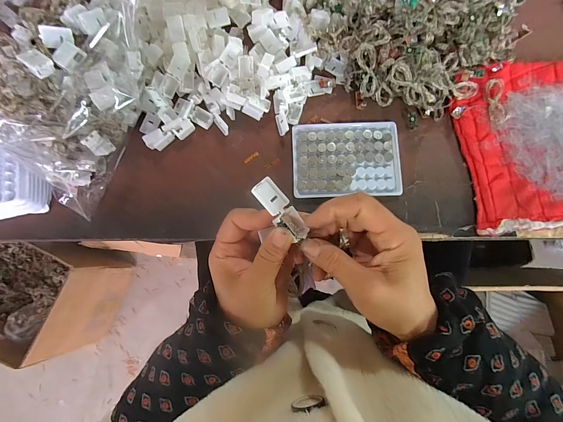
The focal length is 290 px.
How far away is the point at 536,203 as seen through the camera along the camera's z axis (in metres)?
0.344

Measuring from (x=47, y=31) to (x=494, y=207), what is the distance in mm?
515

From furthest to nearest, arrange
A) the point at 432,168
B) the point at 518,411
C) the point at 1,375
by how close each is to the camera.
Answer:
the point at 1,375, the point at 432,168, the point at 518,411

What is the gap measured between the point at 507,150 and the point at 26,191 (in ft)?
1.890

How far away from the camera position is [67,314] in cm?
79.3

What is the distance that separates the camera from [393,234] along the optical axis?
0.206 metres

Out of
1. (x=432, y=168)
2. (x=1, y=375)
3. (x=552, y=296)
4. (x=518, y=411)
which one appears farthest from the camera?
(x=1, y=375)

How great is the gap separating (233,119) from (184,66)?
3.37 inches

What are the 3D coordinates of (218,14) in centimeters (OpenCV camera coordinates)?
(-7.8, -24.3, 35.9)

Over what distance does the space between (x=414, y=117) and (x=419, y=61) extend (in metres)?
0.062

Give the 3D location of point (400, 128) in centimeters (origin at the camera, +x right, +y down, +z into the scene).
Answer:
(15.1, -10.4, 36.9)

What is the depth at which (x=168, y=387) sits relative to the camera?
0.257m

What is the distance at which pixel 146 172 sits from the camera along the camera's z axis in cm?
36.7

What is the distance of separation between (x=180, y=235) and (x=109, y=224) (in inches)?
3.54

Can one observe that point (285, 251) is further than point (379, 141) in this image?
No

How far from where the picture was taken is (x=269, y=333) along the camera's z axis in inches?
9.66

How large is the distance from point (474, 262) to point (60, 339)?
3.862 ft

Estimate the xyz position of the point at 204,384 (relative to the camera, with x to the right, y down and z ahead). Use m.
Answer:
(-0.066, 0.148, 0.249)

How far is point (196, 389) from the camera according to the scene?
0.823ft

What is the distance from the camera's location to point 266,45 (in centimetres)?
37.3

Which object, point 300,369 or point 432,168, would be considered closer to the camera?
point 300,369

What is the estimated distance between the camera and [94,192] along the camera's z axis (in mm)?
369

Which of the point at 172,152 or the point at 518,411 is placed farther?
the point at 172,152
